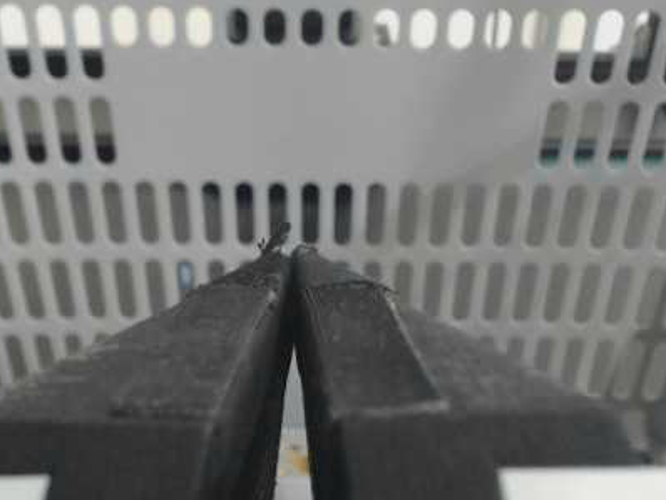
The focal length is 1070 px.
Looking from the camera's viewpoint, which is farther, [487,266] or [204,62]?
[487,266]

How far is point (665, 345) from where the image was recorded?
556 millimetres

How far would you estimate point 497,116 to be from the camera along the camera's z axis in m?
0.478

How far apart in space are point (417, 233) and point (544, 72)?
10.4 centimetres

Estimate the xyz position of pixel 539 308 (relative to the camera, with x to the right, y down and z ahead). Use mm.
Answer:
(105, 30, 545)

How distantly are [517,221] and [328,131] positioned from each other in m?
0.107

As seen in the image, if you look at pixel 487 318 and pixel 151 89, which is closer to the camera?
pixel 151 89

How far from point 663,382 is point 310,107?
248 millimetres

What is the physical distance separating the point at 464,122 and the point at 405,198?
1.95 inches

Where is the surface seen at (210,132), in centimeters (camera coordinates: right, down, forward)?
(-5.5, -5.3, 47.8)

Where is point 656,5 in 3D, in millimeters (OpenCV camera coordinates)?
(129, -97, 423)

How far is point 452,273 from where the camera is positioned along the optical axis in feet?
1.745

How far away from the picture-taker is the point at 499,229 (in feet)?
1.743

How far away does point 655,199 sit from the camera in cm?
51.5

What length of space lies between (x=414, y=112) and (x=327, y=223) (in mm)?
71

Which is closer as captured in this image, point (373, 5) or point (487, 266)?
point (373, 5)

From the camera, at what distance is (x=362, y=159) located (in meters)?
0.491

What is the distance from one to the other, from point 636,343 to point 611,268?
0.164 ft

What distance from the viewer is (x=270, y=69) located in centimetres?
45.6

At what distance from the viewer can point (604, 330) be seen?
551 mm

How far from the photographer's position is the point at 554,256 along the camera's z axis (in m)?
0.531
